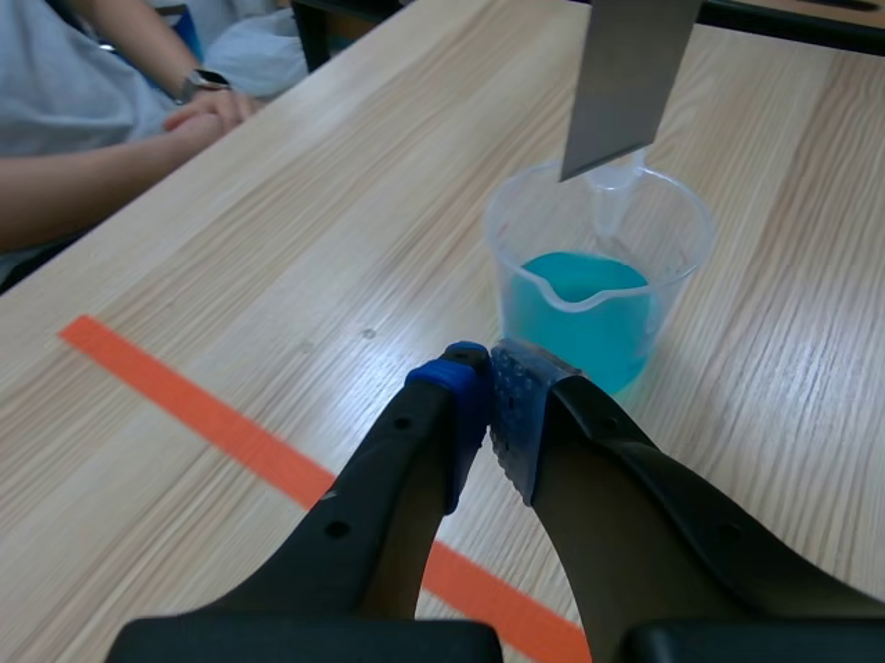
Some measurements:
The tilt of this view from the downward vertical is 38 degrees.
